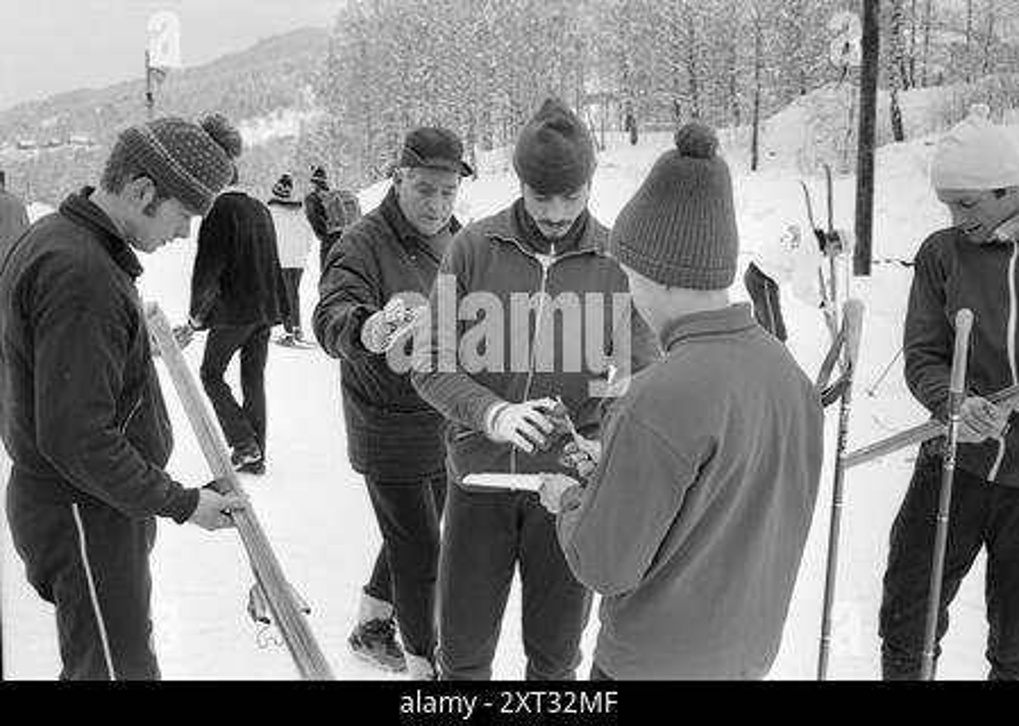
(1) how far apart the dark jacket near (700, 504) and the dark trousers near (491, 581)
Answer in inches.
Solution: 44.8in.
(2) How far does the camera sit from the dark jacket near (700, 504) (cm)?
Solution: 283.0cm.
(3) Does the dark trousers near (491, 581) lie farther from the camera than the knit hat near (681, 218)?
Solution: Yes.
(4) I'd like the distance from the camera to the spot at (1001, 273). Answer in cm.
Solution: 394.2cm.
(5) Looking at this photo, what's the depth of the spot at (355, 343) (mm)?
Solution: 4093mm.
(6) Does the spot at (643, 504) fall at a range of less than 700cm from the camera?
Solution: Yes.
